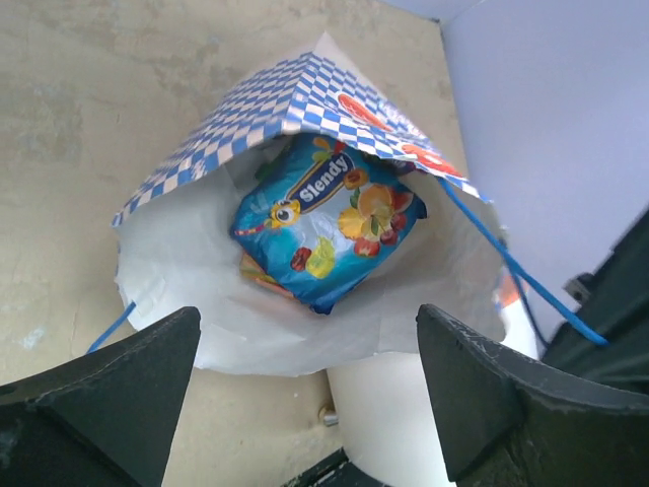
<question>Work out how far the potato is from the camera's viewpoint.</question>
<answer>can't see any potato</answer>
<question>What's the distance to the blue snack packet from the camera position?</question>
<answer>39.8 centimetres</answer>
